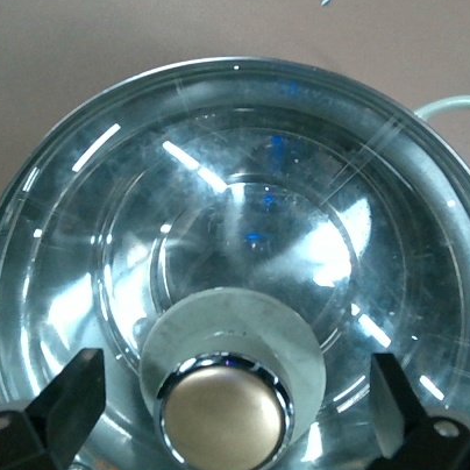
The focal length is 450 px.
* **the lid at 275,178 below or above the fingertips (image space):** above
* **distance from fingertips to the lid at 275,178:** 5.1 in
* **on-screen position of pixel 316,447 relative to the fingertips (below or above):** below
